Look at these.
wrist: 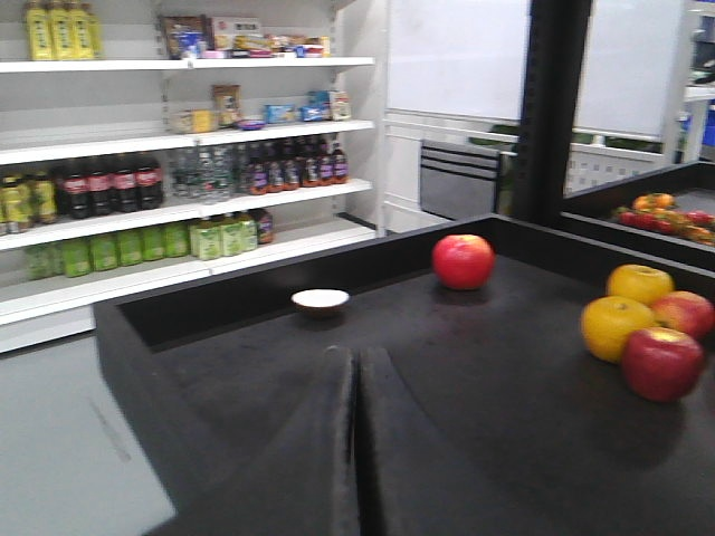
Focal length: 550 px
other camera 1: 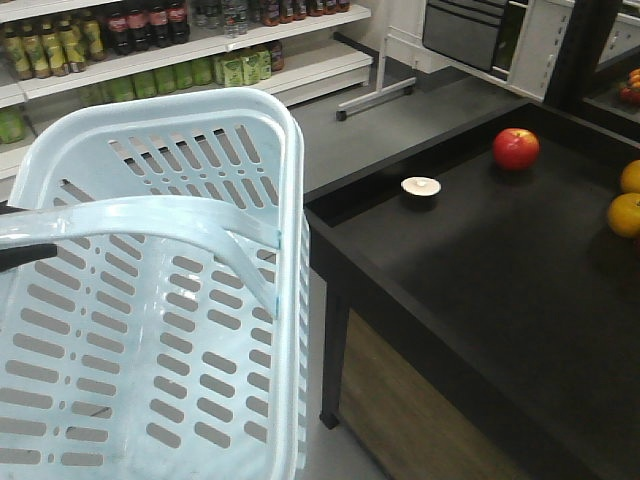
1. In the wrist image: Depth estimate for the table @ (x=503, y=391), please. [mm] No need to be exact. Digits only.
628
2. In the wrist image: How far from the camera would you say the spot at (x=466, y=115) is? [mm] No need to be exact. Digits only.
2054
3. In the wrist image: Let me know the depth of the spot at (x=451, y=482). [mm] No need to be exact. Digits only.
70
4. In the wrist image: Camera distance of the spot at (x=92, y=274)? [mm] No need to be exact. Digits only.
2401
